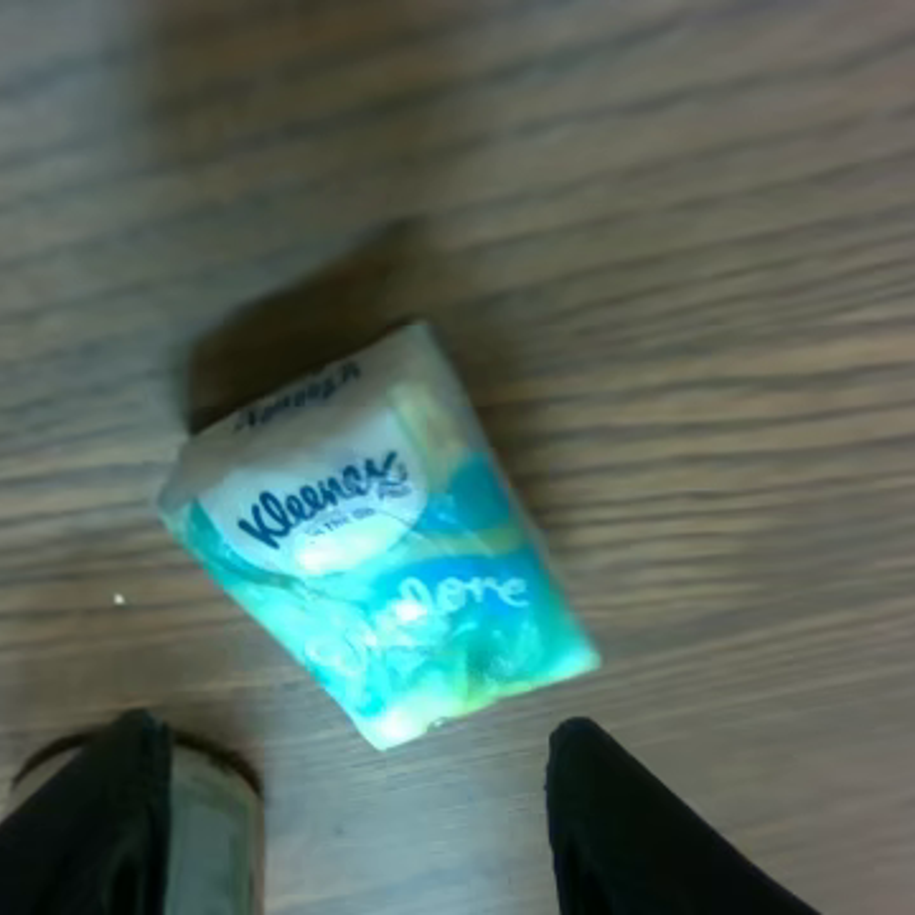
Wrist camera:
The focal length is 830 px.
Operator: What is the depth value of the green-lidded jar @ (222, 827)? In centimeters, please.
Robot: about 19.3 centimeters
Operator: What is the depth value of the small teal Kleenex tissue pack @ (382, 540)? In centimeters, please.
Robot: about 13.6 centimeters
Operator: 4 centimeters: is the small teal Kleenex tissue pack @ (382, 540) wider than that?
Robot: yes
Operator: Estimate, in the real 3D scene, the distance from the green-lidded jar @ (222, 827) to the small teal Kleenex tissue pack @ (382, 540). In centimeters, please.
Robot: about 10.0 centimeters
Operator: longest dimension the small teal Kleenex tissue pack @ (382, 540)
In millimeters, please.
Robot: about 71 millimeters
